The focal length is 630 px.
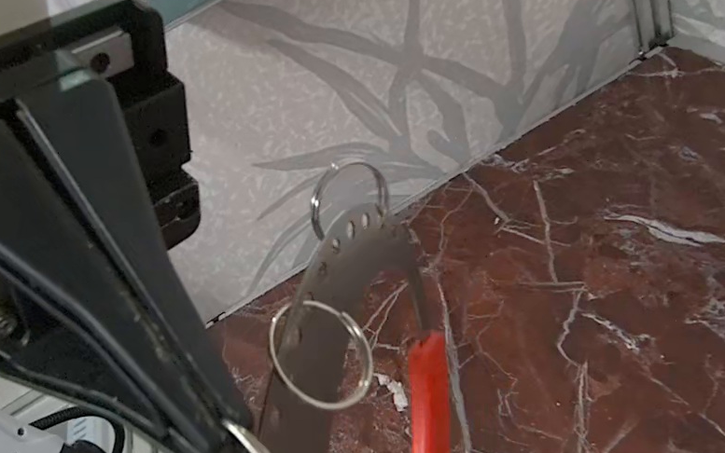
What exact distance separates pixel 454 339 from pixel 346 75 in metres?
0.320

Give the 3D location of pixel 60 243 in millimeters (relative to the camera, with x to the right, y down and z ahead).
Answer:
(-57, 3, 111)

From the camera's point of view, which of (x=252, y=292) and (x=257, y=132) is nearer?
(x=257, y=132)

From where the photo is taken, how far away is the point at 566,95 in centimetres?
88.3

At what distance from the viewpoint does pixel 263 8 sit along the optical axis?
0.680m

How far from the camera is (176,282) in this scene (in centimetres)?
11.8

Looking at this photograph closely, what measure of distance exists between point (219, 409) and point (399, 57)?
2.289ft

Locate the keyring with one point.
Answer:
(315, 211)

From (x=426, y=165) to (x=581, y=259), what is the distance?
280 millimetres

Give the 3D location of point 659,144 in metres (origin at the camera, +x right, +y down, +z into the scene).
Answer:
(0.293, -0.080, 0.698)

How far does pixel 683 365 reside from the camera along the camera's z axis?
0.525 meters

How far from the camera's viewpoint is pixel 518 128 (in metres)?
0.881

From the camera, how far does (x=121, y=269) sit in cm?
11.6

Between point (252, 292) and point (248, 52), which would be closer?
point (248, 52)

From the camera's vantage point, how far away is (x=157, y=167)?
0.580 feet

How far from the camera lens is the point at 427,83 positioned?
2.621 feet

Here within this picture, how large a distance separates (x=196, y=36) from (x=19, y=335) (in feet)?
1.903
